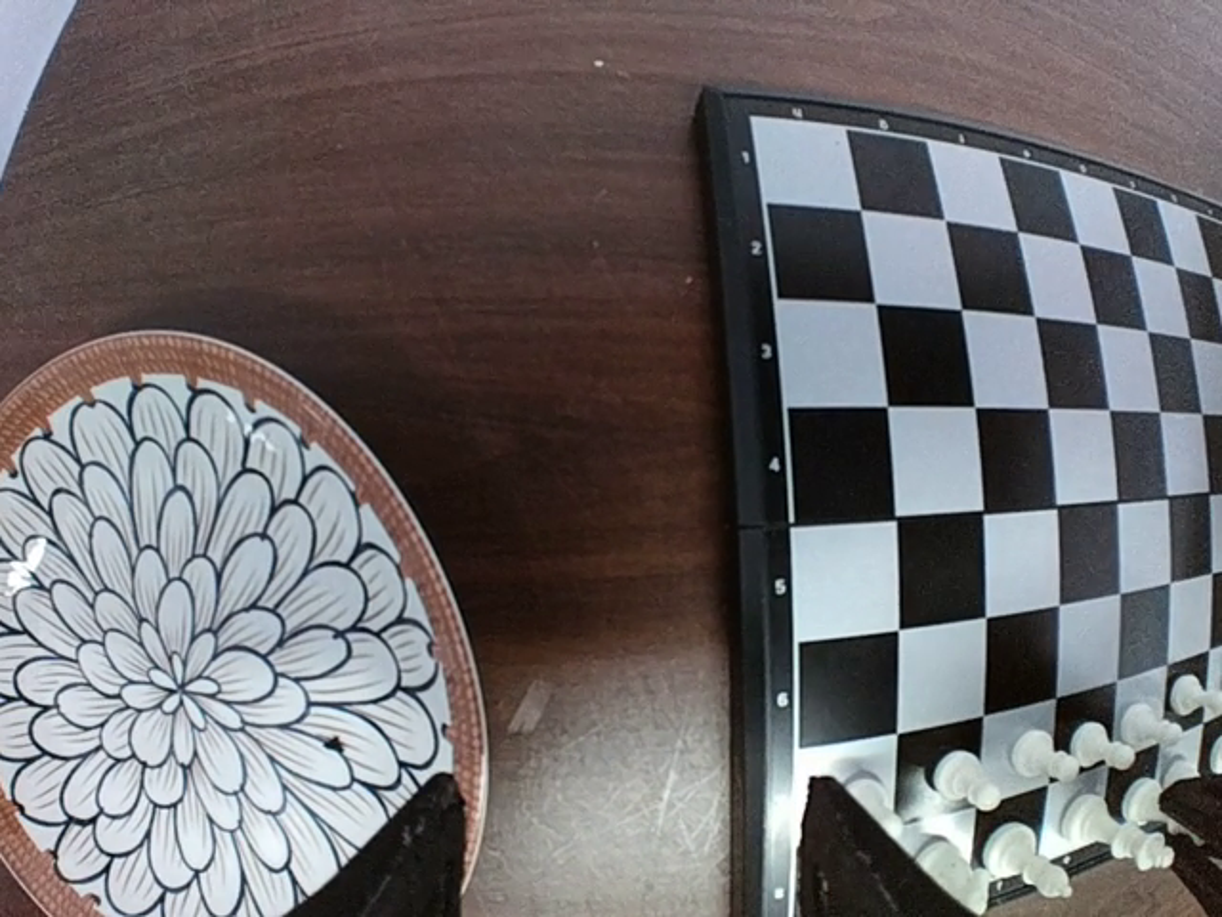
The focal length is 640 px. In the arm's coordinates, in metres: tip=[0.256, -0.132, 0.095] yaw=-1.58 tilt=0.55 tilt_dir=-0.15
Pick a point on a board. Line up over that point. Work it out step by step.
Board: at (974, 325)
Spot straight below the gripper: (608, 698)
Error right in the picture ≈ 0.115 m
Error up in the picture ≈ 0.111 m
Picture right, in the arm's axes = (cos(yaw), sin(yaw)) = (cos(-1.58), sin(-1.58)) = (-0.009, -1.000)
Picture up, in the arm's axes = (-sin(yaw), cos(yaw)) = (1.000, -0.009)
Move = error right × picture right + error up × picture up = 0.115 × (-0.009, -1.000) + 0.111 × (1.000, -0.009) = (0.110, -0.116) m
Goal = tip + move = (0.256, -0.132) + (0.110, -0.116) = (0.366, -0.248) m
Distance to move = √(0.110² + (-0.116)²) = 0.160 m
Lined up to begin with (within 0.02 m)? 0.160 ≥ 0.02, so no
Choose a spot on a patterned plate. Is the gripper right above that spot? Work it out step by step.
Patterned plate: at (239, 669)
Spot straight below the gripper: (608, 698)
Error right in the picture ≈ -0.111 m
Error up in the picture ≈ 0.004 m
Picture right, in the arm's axes = (cos(yaw), sin(yaw)) = (cos(-1.58), sin(-1.58)) = (-0.009, -1.000)
Picture up, in the arm's axes = (-sin(yaw), cos(yaw)) = (1.000, -0.009)
Move = error right × picture right + error up × picture up = -0.111 × (-0.009, -1.000) + 0.004 × (1.000, -0.009) = (0.005, 0.111) m
Goal = tip + move = (0.256, -0.132) + (0.005, 0.111) = (0.261, -0.021) m
Distance to move = √(0.005² + 0.111²) = 0.111 m
Lined up (within 0.02 m)? 0.111 ≥ 0.02, so no
